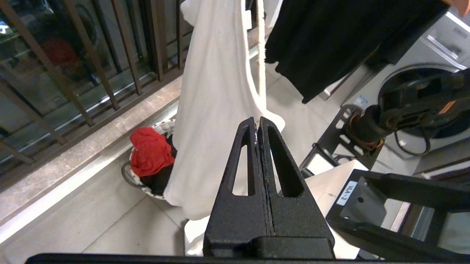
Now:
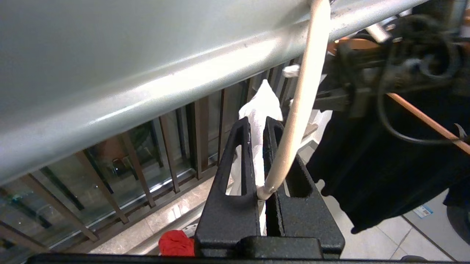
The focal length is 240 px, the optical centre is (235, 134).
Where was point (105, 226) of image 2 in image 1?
[71, 130]
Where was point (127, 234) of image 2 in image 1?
[96, 136]
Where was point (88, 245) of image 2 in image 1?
[57, 148]
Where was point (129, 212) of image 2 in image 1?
[93, 115]
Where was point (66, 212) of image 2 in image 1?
[25, 108]
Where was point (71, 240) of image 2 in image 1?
[38, 144]
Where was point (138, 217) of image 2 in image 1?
[103, 119]
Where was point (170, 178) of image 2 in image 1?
[131, 80]
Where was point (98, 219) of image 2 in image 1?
[62, 122]
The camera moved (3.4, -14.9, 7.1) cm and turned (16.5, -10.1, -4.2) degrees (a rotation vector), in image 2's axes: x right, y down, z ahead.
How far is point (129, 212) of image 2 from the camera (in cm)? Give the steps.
Match in image 1: (93, 115)
Lens distortion: small
With the camera's turn undone = (93, 115) rotated by (-16.5, 10.1, 4.2) degrees = (143, 175)
Disparity in y = 175 - 212 = -37 px
Pixels from centre = 175 - 134 = 41 px
Depth = (focal length · move down - pixels from centre · move ahead) / disparity = (240 · (-14.9) - 41 · 7.1) / (-37) = (-3576 - 291.1) / (-37) = -3867.1 / (-37) = 104.5 cm
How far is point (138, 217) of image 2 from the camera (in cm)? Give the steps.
Match in image 1: (103, 119)
Lens distortion: small
With the camera's turn undone = (103, 119) rotated by (-16.5, 10.1, 4.2) degrees = (151, 180)
Disparity in y = 180 - 217 = -37 px
Pixels from centre = 180 - 134 = 46 px
Depth = (focal length · move down - pixels from centre · move ahead) / disparity = (240 · (-14.9) - 46 · 7.1) / (-37) = (-3576 - 326.6) / (-37) = -3902.6 / (-37) = 105.5 cm
